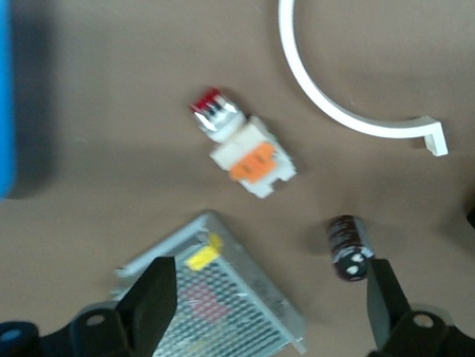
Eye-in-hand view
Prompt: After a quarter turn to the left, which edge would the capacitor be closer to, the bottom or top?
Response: top

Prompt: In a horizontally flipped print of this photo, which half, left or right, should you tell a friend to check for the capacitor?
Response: left

